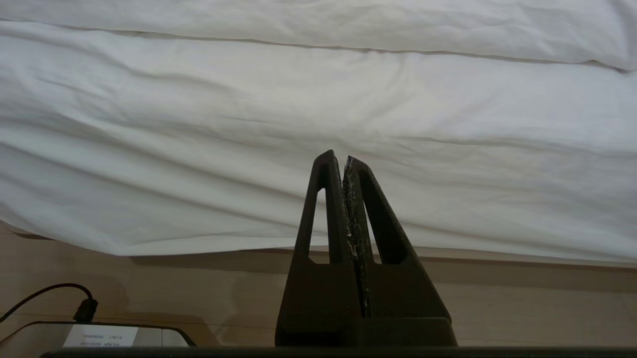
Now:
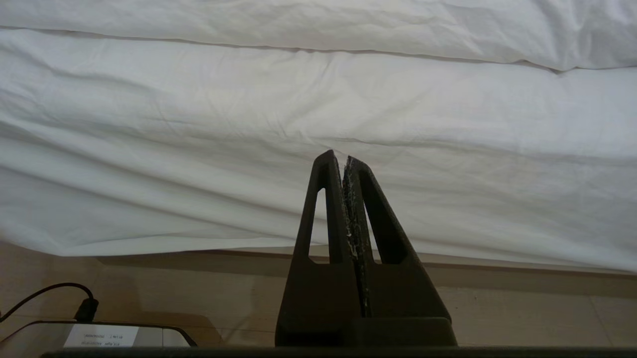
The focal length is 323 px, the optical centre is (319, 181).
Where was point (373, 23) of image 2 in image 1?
[450, 25]
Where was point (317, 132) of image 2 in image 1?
[394, 131]
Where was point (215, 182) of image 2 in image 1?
[283, 180]
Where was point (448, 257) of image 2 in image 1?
[500, 254]
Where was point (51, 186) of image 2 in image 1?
[113, 186]
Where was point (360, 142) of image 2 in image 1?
[435, 141]
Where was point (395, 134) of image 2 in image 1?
[470, 133]
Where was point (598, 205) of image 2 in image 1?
out of view
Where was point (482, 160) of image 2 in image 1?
[552, 159]
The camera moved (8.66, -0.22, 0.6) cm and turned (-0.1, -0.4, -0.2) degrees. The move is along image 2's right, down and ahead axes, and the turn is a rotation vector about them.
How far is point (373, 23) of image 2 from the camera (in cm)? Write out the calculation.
Same point in image 1: (450, 25)
Lens distortion: small
With the camera's turn undone = (450, 25) rotated by (0.1, 0.4, 0.2) degrees = (453, 24)
Shift in x = 453 - 373 = 80 px
Pixels from centre = 453 - 319 = 134 px
Depth = (focal length * move right - pixels from centre * move ahead) / shift = (323 * 8.66 - 134 * 0.6) / 80 = (2797.18 - 80.4) / 80 = 2716.78 / 80 = 34.0 cm
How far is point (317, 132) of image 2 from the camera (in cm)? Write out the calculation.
Same point in image 1: (394, 131)
Lens distortion: small
With the camera's turn undone = (394, 131) rotated by (0.1, 0.4, 0.2) degrees = (397, 131)
Shift in x = 397 - 317 = 80 px
Pixels from centre = 397 - 319 = 78 px
Depth = (focal length * move right - pixels from centre * move ahead) / shift = (323 * 8.66 - 78 * 0.6) / 80 = (2797.18 - 46.8) / 80 = 2750.38 / 80 = 34.4 cm
